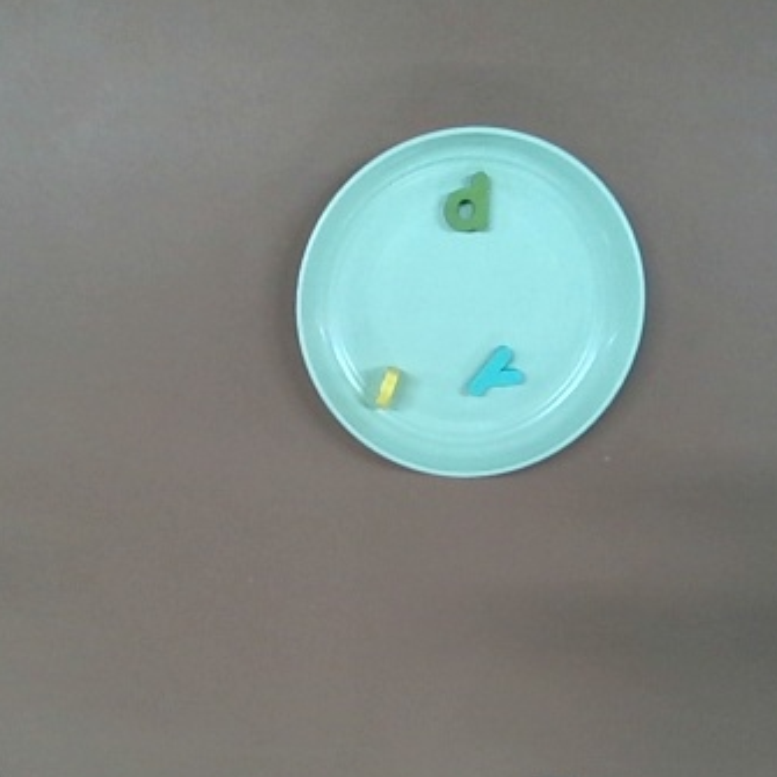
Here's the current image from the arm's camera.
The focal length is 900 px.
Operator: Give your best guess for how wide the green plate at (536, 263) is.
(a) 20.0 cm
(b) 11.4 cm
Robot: a
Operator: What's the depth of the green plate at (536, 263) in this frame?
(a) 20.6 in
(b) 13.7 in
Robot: a
